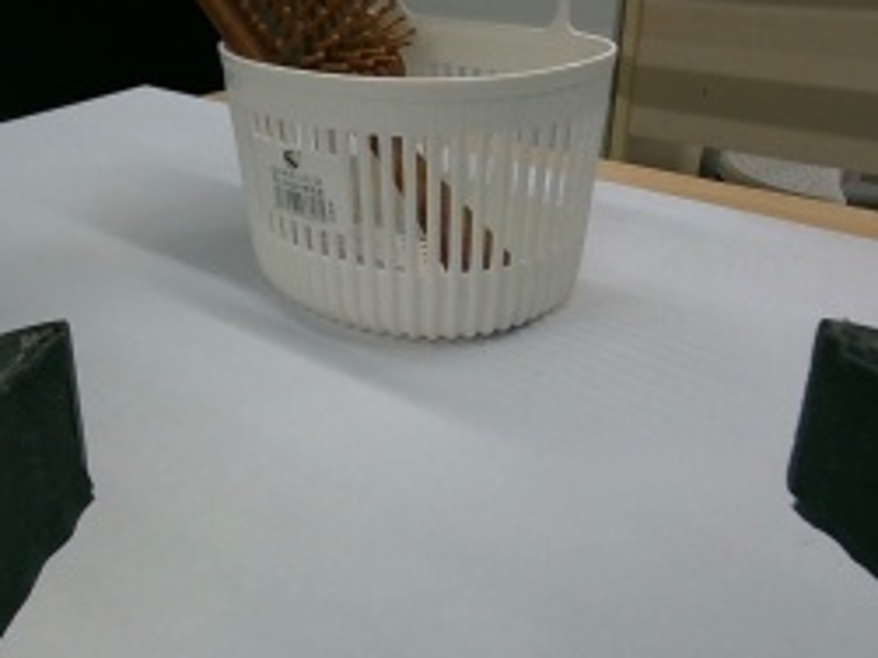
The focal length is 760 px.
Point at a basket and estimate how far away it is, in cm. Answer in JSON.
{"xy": [418, 211], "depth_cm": 26.5}
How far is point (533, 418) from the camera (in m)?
0.251
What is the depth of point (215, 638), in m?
0.180
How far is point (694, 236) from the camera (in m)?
0.375
